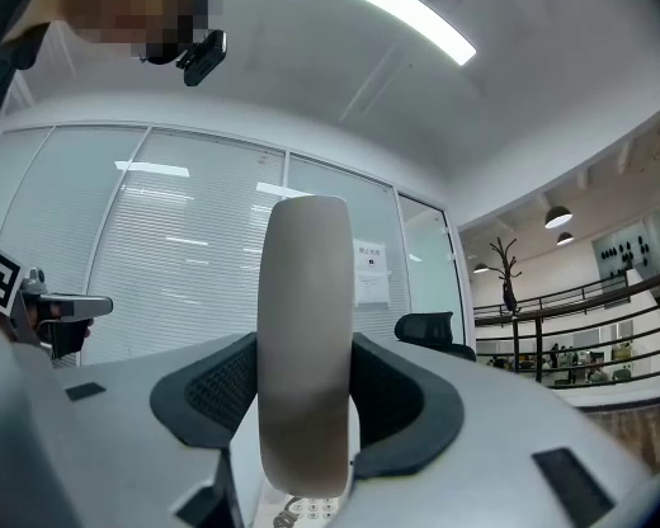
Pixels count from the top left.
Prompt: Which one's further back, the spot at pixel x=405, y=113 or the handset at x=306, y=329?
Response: The farther one is the spot at pixel x=405, y=113.

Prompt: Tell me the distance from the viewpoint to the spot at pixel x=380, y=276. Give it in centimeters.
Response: Maybe 139.5 cm.

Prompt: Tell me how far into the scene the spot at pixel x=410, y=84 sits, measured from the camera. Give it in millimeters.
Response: 1559 mm or so.

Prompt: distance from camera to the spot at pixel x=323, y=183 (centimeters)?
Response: I'd say 138.6 cm.

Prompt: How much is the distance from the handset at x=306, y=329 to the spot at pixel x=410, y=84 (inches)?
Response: I'd say 104.8 in.

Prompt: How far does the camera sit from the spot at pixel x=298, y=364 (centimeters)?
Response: Roughly 8.6 cm from the viewpoint.

